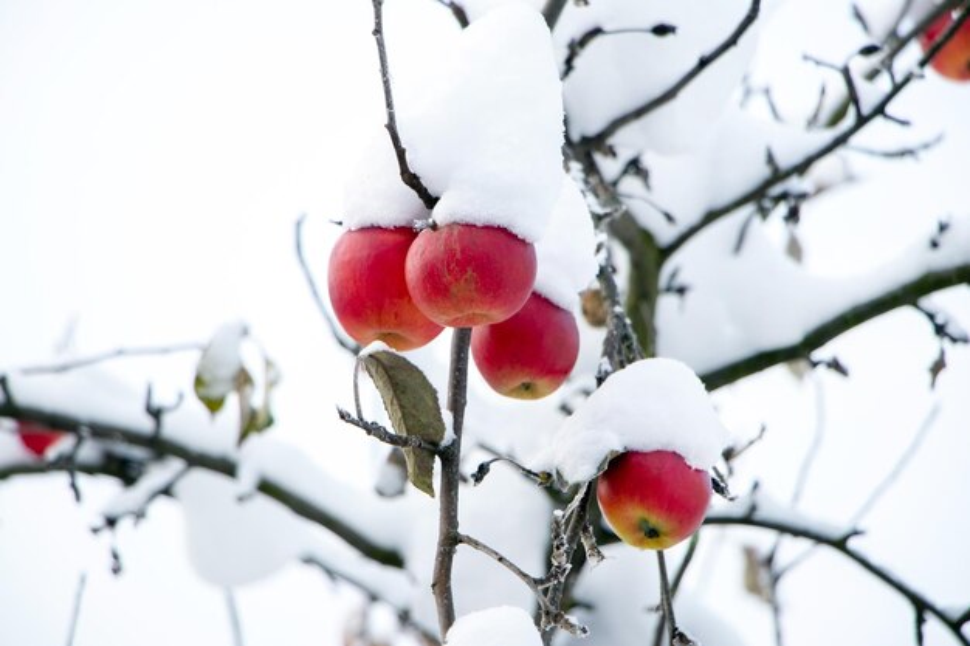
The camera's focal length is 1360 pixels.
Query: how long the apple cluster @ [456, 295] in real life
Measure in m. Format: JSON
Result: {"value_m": 0.15}
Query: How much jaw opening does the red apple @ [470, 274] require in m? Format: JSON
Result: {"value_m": 0.07}
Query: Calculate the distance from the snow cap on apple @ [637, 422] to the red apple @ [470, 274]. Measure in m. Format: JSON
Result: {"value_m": 0.17}
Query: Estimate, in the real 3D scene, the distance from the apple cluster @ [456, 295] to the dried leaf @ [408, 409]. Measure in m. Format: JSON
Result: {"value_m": 0.07}
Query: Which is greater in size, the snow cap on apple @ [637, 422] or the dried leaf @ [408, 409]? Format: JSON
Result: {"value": "snow cap on apple"}
